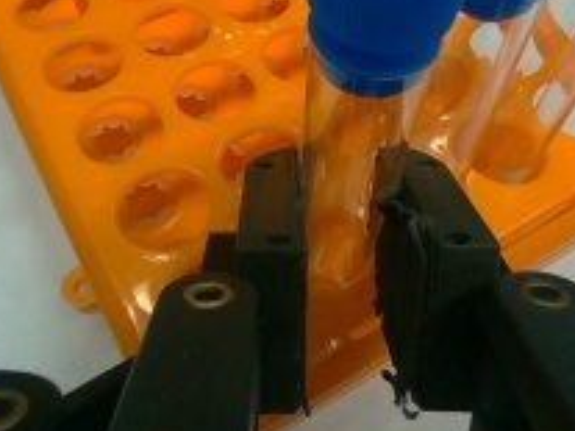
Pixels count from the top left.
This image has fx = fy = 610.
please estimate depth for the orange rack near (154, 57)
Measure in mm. ~139 mm
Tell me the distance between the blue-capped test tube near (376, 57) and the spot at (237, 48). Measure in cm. ~9.2 cm
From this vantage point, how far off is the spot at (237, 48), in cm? ~14.0 cm
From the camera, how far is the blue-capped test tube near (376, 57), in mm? ~54 mm
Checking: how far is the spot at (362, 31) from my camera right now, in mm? ~51 mm
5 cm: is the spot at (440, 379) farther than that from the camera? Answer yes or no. yes
